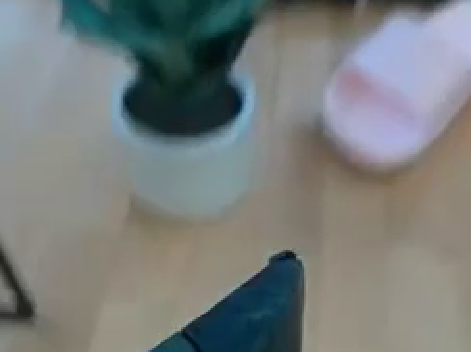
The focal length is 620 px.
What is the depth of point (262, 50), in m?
0.57
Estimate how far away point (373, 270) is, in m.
0.43
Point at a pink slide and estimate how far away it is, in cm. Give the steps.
Pixel: (414, 72)
Endpoints: (378, 30), (461, 107)
Span in the image = sqrt((461 - 378)^2 + (107 - 30)^2) = 113 px
Actual span: about 9.5 cm
Depth = focal length * actual span / span in the image = 620 * 9.5 / 113 = 52.1 cm
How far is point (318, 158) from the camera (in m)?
0.49
